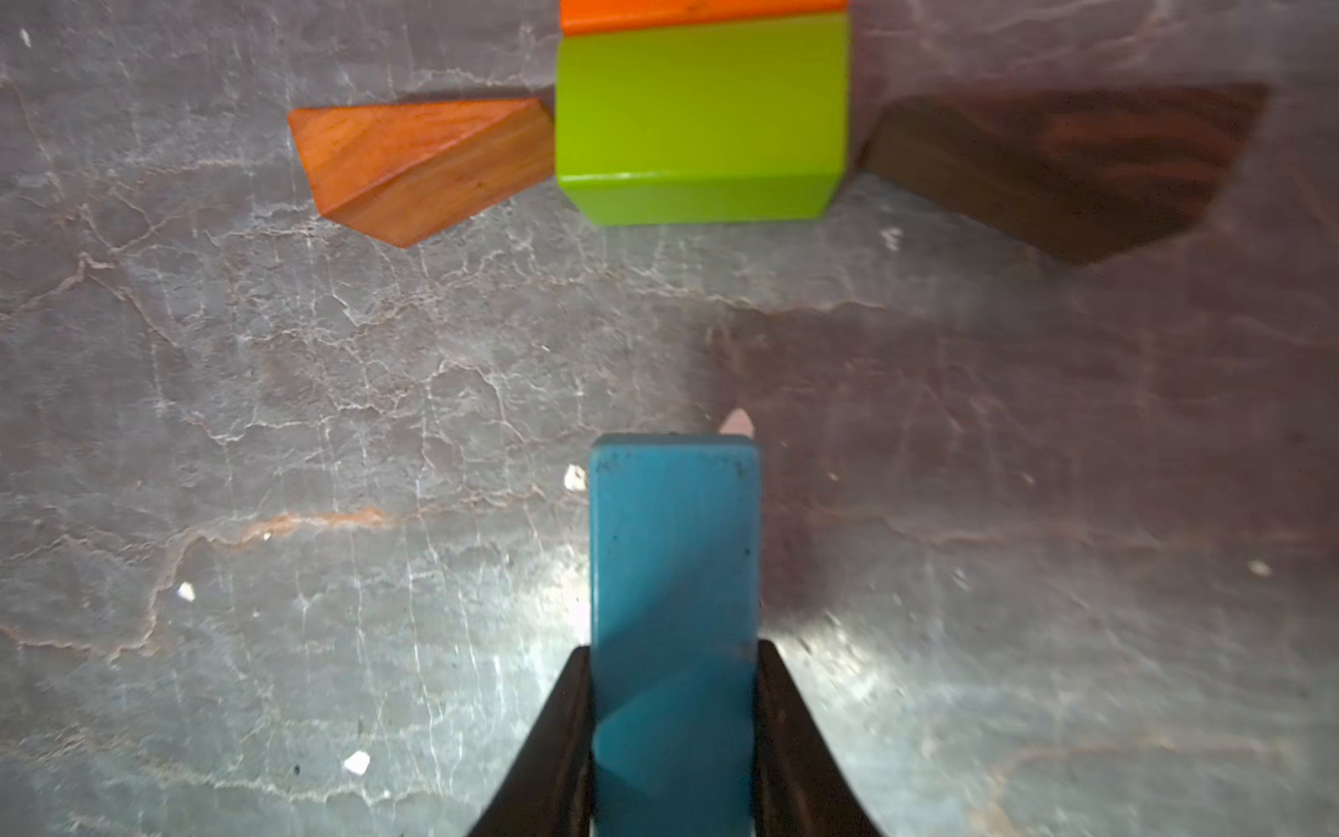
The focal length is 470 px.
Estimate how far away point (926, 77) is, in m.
0.117
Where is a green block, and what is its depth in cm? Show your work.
Pixel: (699, 114)
Edge pixels: (556, 127), (846, 114)
Apparent size = sqrt((846 - 556)**2 + (127 - 114)**2) = 290 px
True size ~ 6.0 cm
Distance = focal length * true size / apparent size = 470 * 6.0 / 290 = 9.7 cm
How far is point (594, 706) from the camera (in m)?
0.082
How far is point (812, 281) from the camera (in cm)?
12.3
